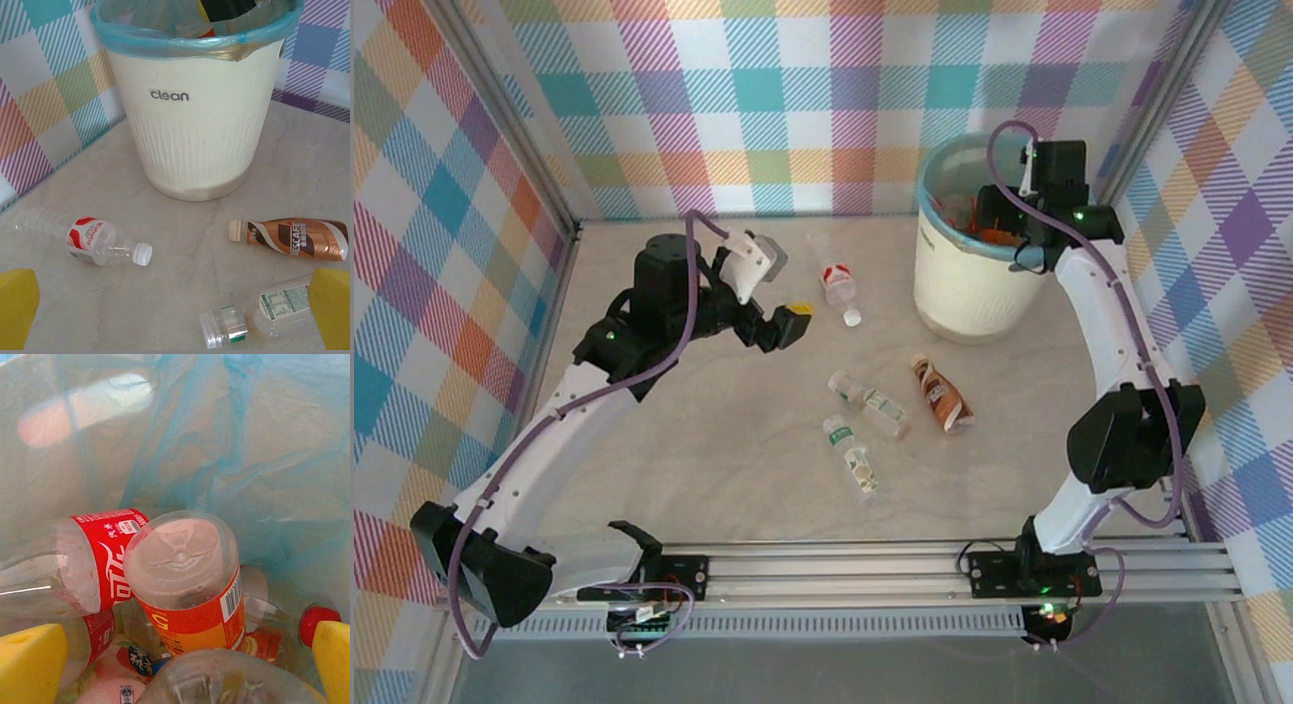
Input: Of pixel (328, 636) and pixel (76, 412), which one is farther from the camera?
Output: My answer is pixel (76, 412).
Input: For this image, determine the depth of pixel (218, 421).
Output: 18.8 cm from the camera.
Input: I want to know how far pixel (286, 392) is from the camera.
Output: About 15.5 cm.
